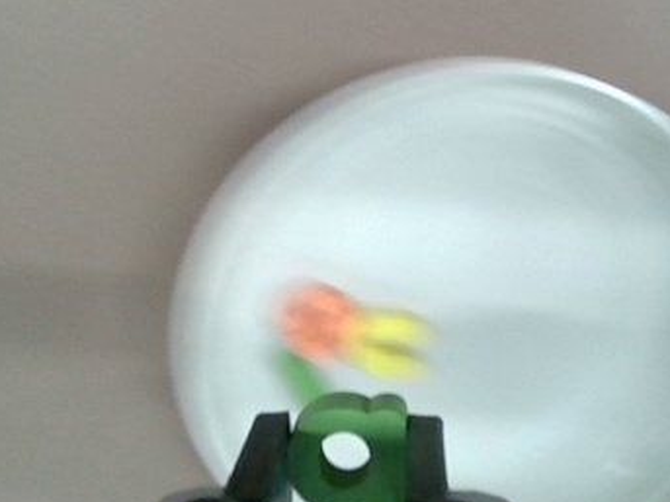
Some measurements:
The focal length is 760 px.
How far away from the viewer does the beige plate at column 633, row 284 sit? around 26.9cm
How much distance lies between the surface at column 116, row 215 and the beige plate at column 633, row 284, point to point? around 18.5cm
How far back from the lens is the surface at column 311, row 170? around 24.7cm
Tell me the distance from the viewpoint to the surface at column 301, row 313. around 27.0cm
